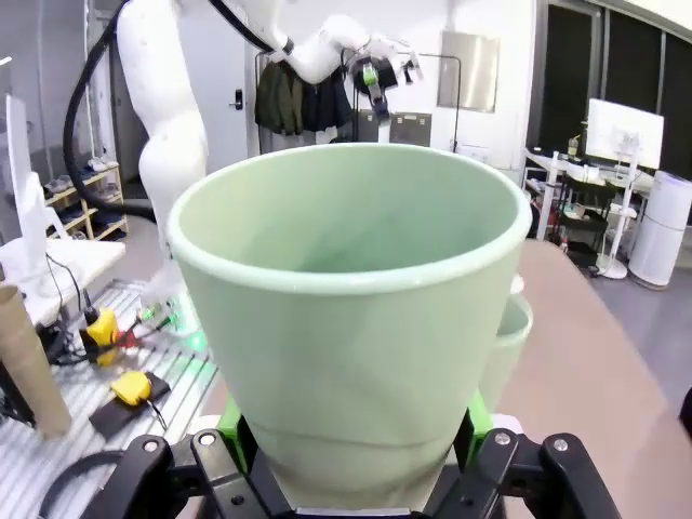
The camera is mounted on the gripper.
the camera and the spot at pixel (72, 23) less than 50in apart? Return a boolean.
False
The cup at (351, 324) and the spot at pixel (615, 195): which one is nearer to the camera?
The cup at (351, 324), I think.
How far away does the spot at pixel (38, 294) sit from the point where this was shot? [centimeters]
I'd estimate 72cm.
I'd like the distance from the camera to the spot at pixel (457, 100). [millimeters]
About 3669mm from the camera.
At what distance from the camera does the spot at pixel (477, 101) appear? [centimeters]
Around 365cm.
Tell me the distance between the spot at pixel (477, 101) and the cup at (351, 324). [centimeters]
They're about 423cm apart.
